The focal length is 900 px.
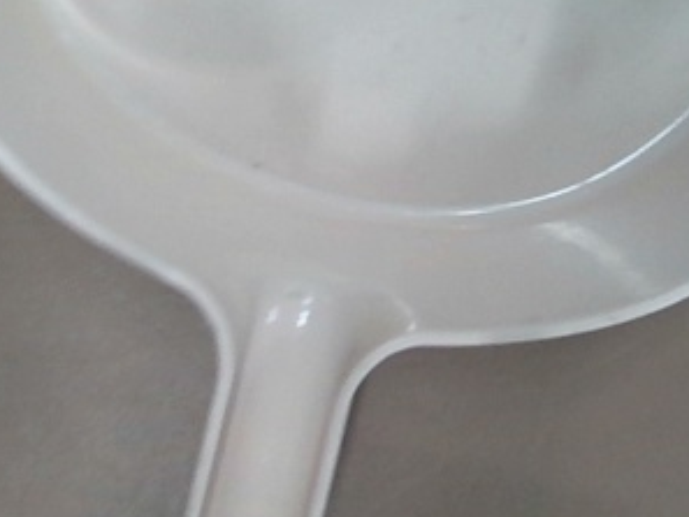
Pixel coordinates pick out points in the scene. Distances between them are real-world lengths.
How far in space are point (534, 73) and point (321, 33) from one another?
56 millimetres

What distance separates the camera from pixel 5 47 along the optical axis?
21.1cm

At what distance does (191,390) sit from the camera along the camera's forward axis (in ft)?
0.865

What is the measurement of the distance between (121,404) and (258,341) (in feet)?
0.208

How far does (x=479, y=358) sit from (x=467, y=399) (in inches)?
0.53

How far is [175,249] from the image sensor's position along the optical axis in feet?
0.697

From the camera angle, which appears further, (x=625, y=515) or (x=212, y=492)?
(x=625, y=515)

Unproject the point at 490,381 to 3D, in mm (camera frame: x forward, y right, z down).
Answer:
(264, 42, 36)

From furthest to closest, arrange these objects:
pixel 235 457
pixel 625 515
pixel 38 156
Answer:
pixel 625 515 > pixel 235 457 > pixel 38 156

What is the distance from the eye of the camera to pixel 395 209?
0.245m

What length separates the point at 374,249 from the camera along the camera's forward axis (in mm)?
241

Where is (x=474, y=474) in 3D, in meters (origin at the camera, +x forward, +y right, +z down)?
(0.271, 0.039, 0.065)

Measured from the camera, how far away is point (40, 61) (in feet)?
0.730

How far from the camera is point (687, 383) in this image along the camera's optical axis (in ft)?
0.867

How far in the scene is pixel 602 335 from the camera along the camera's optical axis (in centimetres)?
26.0

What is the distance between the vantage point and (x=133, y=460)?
270mm

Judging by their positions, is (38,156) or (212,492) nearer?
(38,156)

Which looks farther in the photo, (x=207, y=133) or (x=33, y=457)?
(x=33, y=457)

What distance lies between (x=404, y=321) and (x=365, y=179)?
0.040 metres

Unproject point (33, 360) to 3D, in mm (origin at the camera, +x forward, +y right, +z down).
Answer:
(261, -93, 30)

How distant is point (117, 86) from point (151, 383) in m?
0.087

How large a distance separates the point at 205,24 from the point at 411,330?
9.5 cm

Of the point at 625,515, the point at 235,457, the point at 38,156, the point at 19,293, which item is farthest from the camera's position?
the point at 625,515
